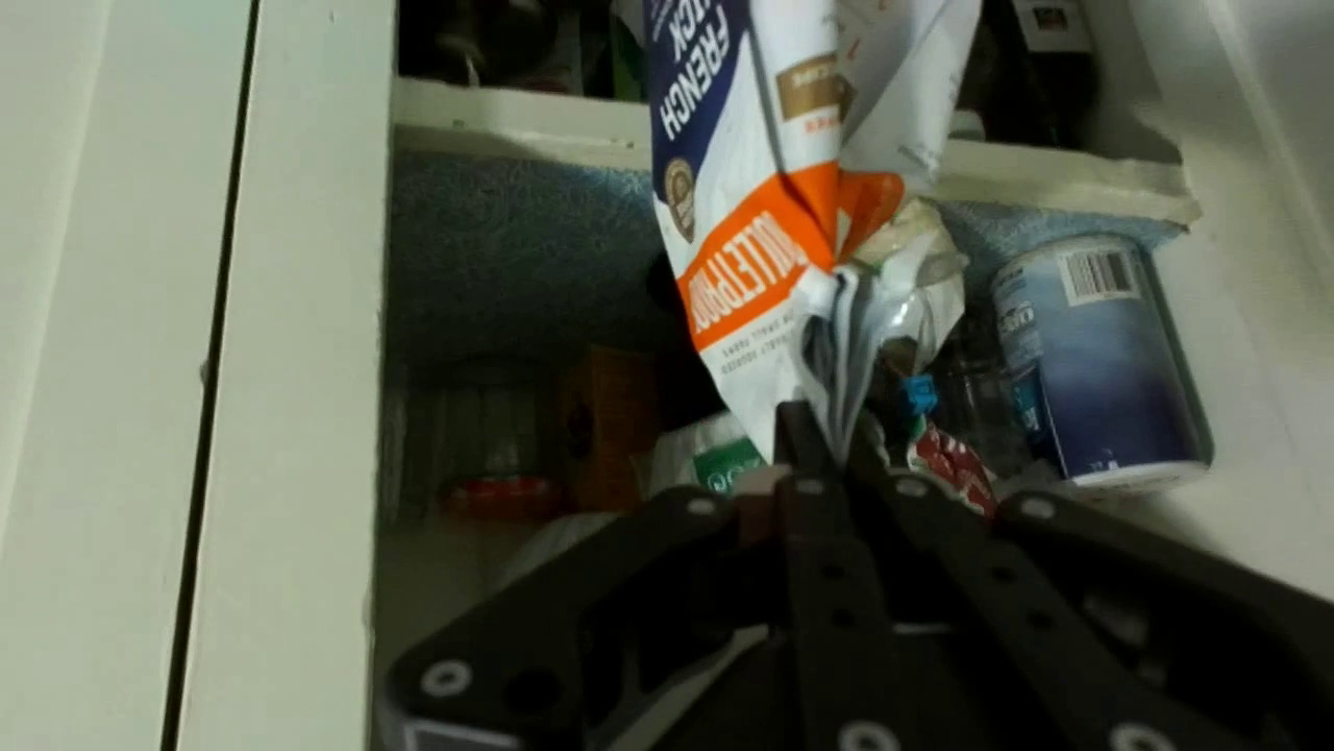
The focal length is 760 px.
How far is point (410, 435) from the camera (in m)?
0.52
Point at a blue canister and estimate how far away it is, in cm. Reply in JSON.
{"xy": [1100, 392], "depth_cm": 41.6}
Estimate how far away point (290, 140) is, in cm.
26.3
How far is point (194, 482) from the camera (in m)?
0.22
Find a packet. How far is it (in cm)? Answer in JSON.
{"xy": [804, 87], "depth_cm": 14.5}
